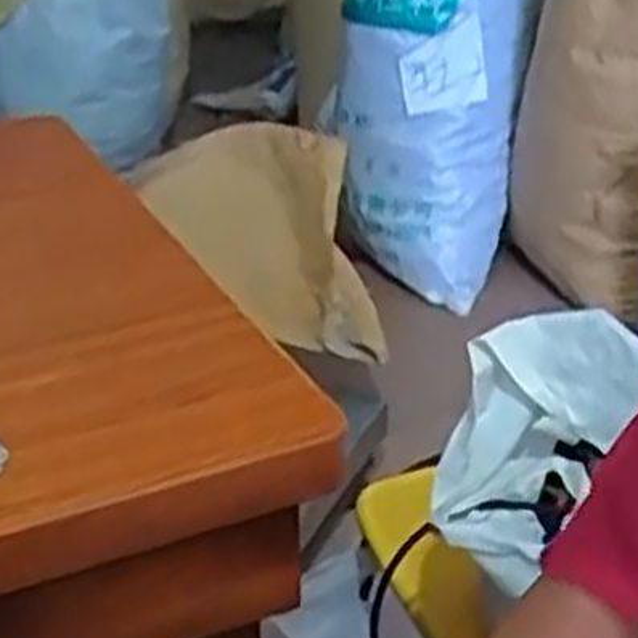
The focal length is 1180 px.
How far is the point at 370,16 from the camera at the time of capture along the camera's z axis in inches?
65.34

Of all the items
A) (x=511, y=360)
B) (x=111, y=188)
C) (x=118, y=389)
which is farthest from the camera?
(x=511, y=360)

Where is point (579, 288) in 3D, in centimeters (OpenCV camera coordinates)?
(35.5, -4.1, 164.0)

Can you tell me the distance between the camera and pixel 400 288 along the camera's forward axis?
1787mm

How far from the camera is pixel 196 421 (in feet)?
1.745

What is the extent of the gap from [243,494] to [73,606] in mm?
94

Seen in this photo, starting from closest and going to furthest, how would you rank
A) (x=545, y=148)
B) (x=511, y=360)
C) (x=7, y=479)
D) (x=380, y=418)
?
(x=7, y=479)
(x=511, y=360)
(x=380, y=418)
(x=545, y=148)

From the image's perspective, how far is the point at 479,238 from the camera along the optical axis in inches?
69.48

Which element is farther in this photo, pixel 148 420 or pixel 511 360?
pixel 511 360

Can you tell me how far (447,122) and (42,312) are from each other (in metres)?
1.153

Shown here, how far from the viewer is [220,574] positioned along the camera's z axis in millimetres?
556

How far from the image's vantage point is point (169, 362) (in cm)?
58.5

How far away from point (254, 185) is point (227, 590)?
0.850 m

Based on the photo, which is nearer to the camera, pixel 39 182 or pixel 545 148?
pixel 39 182

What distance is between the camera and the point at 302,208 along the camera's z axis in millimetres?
1415

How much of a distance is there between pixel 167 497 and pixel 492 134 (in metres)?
1.302

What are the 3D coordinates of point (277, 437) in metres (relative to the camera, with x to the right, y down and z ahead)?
(-0.018, 0.053, 0.519)

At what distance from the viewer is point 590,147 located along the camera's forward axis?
1.571m

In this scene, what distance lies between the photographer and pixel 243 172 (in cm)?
136.2

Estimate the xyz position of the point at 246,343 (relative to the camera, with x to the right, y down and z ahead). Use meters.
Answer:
(-0.037, 0.012, 0.602)

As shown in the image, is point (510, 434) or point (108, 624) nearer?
point (108, 624)

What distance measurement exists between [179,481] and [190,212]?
36.87 inches

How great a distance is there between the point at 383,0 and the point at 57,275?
109.8cm
